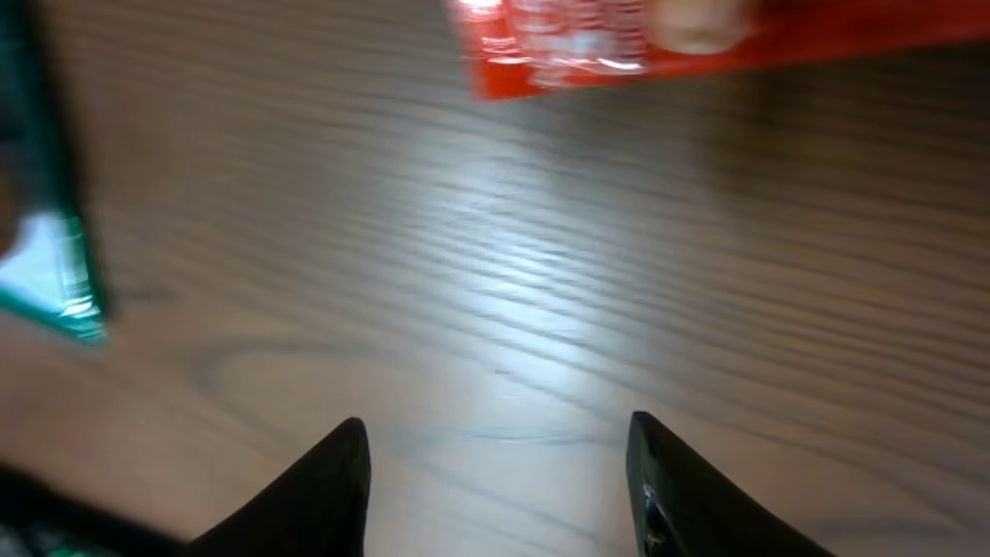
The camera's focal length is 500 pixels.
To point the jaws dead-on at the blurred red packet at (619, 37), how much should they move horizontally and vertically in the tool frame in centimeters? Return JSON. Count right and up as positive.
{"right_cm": 2.7, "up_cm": 7.3}
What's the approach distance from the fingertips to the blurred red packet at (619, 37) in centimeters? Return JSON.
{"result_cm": 4.3}
